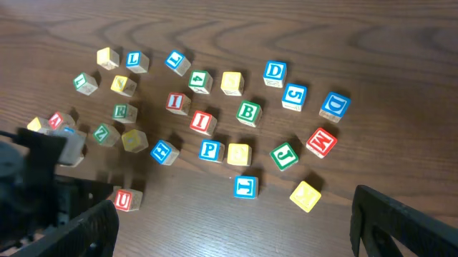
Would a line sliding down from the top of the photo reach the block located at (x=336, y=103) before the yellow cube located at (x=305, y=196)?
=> Yes.
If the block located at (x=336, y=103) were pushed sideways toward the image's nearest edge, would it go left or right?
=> Right.
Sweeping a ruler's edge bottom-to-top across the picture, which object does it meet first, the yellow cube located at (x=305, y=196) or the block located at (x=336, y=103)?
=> The yellow cube.
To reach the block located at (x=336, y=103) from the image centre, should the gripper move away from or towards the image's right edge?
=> Towards.
